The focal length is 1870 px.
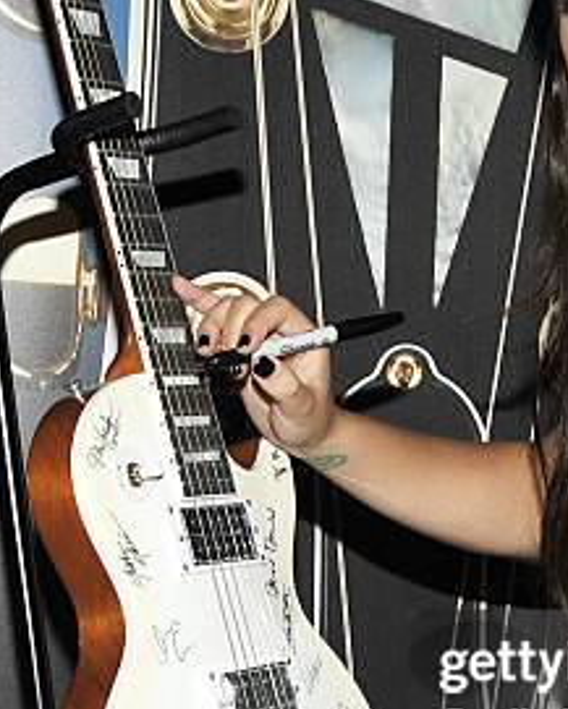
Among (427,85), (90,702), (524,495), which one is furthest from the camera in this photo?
(427,85)

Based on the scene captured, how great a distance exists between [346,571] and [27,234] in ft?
1.82

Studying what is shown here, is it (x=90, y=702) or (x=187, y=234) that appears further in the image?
(x=187, y=234)

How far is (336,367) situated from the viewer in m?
2.25

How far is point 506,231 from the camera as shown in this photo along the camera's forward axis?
2344mm

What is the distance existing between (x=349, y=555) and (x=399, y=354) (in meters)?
0.26

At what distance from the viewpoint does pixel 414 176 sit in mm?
2283

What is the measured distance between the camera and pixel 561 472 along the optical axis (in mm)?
1711

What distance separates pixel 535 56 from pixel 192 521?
36.4 inches

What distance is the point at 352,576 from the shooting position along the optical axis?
2.25m

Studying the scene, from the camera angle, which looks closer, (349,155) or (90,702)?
(90,702)

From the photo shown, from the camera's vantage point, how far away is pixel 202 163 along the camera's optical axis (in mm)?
2161

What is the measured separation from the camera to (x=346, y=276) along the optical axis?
225cm

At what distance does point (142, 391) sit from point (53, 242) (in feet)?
1.40

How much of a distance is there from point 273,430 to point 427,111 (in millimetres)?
605

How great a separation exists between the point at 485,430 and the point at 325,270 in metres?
0.30

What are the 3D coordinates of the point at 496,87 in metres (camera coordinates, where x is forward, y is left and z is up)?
(2.33, -0.26, 0.33)

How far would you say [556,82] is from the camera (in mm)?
1739

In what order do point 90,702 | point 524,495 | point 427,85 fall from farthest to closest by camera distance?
point 427,85 > point 524,495 > point 90,702

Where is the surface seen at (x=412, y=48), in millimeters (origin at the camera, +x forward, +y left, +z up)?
(2269, -155, 370)

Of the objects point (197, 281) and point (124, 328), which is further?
point (197, 281)

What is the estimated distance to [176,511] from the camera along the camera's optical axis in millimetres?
1692

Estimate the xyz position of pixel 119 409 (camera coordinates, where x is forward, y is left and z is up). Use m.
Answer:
(1.69, 0.15, -0.05)
